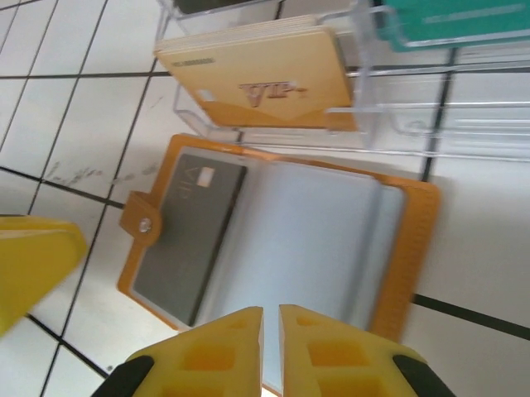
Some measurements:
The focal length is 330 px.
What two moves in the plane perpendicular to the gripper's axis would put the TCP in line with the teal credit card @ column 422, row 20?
Right 5.1cm / up 7.8cm

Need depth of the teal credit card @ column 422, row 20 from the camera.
10.9cm

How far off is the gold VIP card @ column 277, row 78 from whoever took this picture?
14.0cm

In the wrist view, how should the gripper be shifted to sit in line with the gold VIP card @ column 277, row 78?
Right 0.3cm / up 5.7cm

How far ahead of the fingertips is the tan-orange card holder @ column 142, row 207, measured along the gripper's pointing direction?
10.0cm

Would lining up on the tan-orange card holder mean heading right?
No

